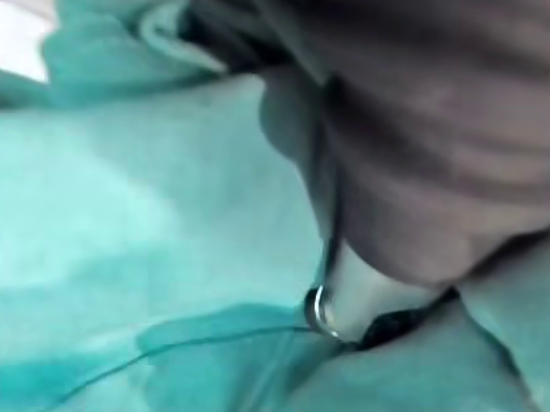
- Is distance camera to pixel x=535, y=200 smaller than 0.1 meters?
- Yes
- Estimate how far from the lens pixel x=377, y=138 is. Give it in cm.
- About 6.1 centimeters
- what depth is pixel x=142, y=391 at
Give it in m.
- About 0.099 meters
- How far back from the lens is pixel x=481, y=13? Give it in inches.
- About 2.0 inches
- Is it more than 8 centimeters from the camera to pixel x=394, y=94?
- No
